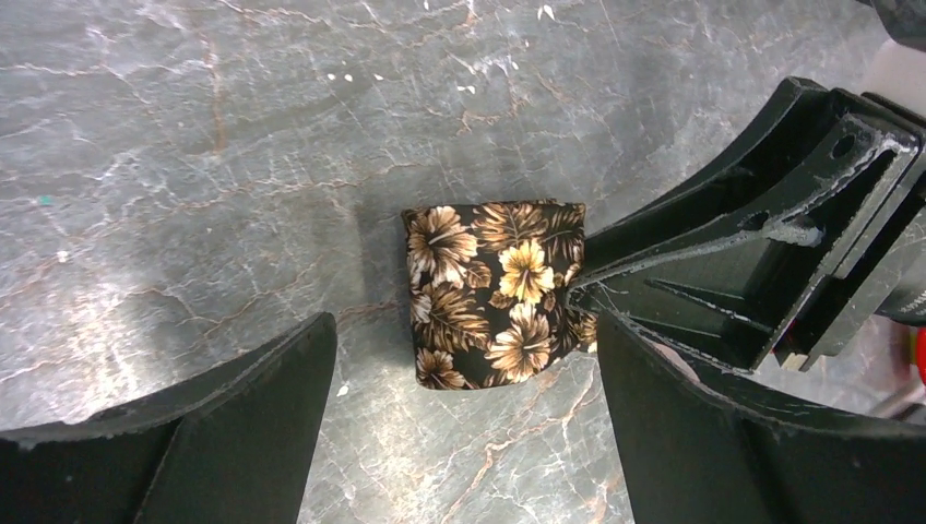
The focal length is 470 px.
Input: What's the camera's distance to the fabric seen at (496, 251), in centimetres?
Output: about 17 centimetres
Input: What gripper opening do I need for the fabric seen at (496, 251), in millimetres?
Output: about 64 millimetres
